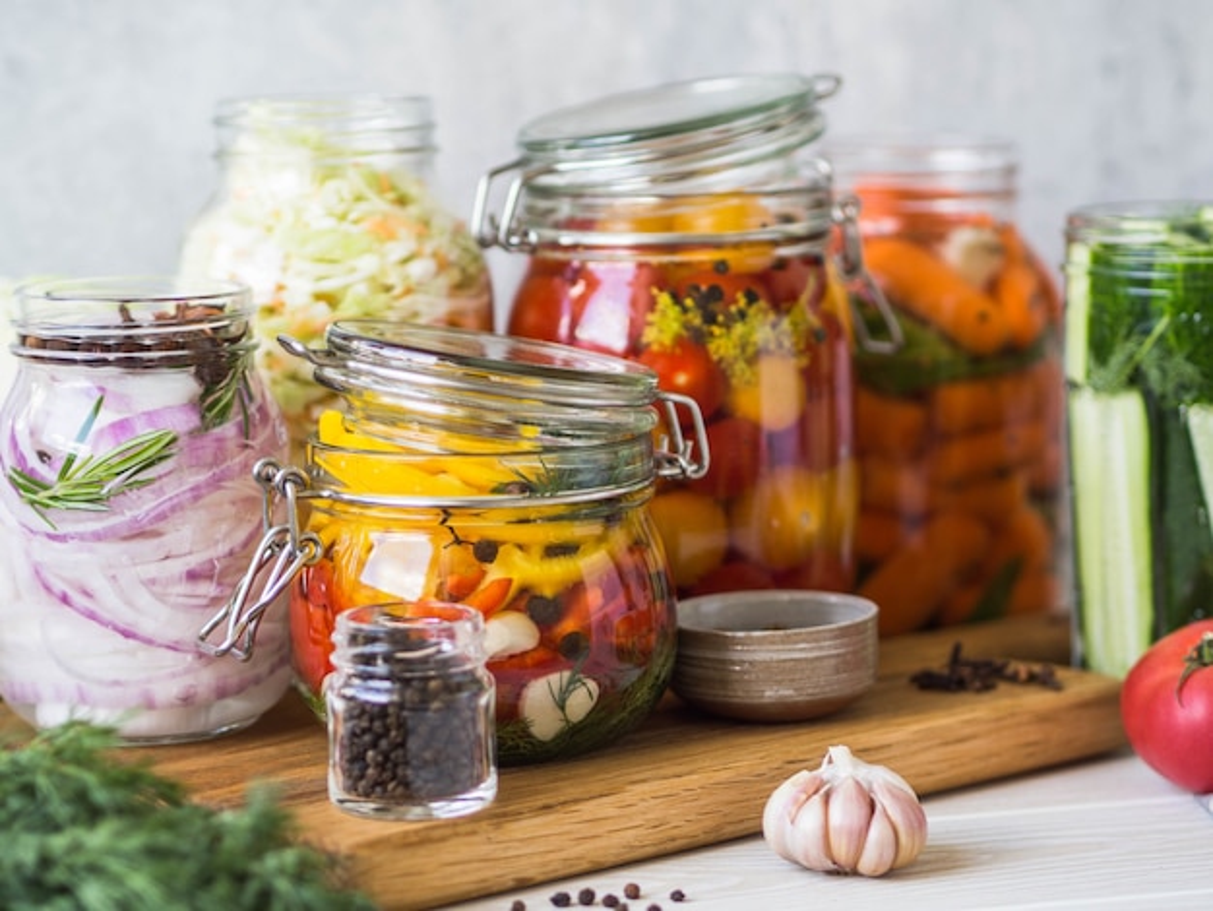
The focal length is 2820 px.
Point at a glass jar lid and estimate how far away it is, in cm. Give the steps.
Pixel: (665, 167)
Opposite edges: (475, 202), (820, 132)
Apparent size = sqrt((820 - 475)^2 + (202 - 132)^2) = 352 px
Real size ≈ 11.9 cm
Depth = focal length * real size / apparent size = 2820 * 11.9 / 352 = 95.3 cm
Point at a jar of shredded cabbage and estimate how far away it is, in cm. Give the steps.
Pixel: (332, 227)
Opposite edges: (270, 99), (378, 316)
Apparent size = sqrt((378 - 270)^2 + (316 - 99)^2) = 242 px
Real size ≈ 8.2 cm
Depth = focal length * real size / apparent size = 2820 * 8.2 / 242 = 95.6 cm
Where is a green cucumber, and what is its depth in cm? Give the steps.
Pixel: (1111, 526)
Opposite edges: (1107, 394), (1117, 675)
Apparent size = sqrt((1117 - 1107)^2 + (675 - 394)^2) = 281 px
Real size ≈ 9.8 cm
Depth = focal length * real size / apparent size = 2820 * 9.8 / 281 = 98.3 cm
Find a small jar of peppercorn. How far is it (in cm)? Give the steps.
Pixel: (411, 712)
Opposite edges: (407, 603), (413, 818)
Apparent size = sqrt((413 - 407)^2 + (818 - 603)^2) = 215 px
Real size ≈ 6.2 cm
Depth = focal length * real size / apparent size = 2820 * 6.2 / 215 = 81.3 cm
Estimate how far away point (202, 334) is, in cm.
87.5
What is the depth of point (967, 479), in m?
1.05
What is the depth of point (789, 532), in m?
0.95
